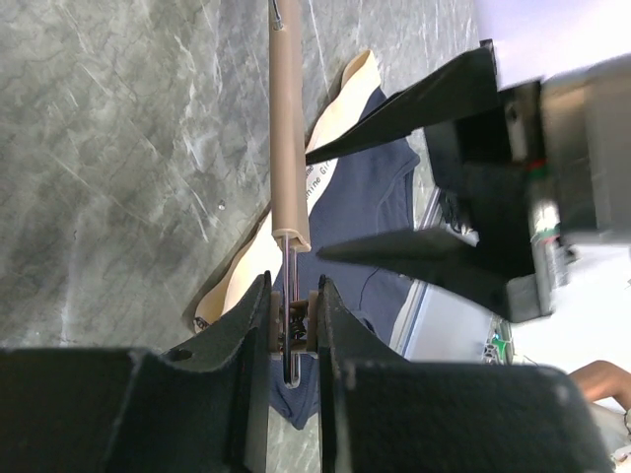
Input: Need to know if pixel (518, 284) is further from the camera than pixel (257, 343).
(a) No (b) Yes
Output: (b)
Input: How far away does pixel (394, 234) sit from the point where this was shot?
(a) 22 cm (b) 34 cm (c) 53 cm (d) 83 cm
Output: (a)
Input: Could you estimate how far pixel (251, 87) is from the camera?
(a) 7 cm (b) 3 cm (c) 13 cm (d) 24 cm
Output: (d)
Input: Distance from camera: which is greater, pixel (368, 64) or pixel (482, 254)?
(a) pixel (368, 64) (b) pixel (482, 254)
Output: (a)
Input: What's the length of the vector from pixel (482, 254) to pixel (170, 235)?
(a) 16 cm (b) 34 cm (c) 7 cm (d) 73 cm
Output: (a)
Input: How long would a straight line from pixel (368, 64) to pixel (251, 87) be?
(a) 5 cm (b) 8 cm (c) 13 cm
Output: (c)
